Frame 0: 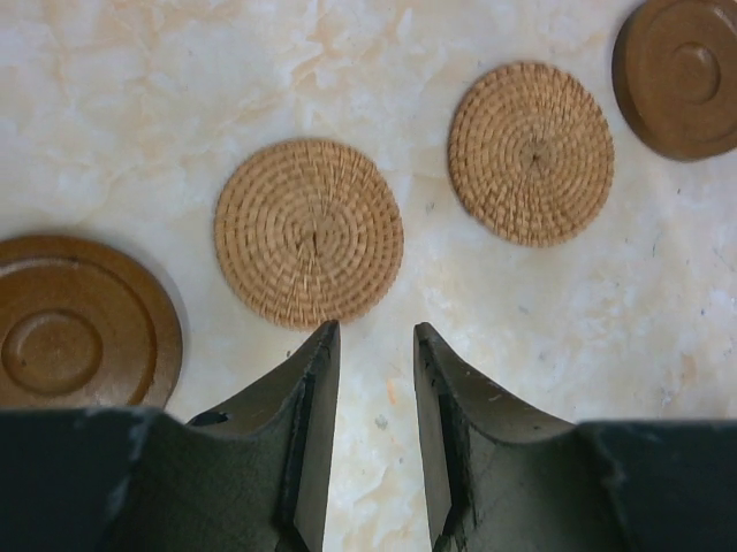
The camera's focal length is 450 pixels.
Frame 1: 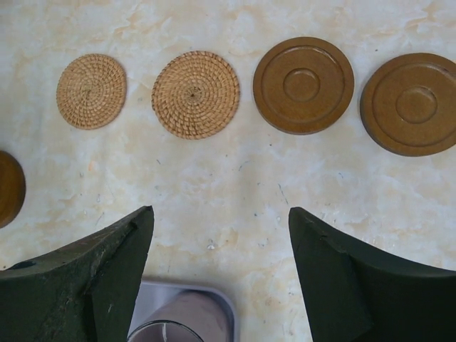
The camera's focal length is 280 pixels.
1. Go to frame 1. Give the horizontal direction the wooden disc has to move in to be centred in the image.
right
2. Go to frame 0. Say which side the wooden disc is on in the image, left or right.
right
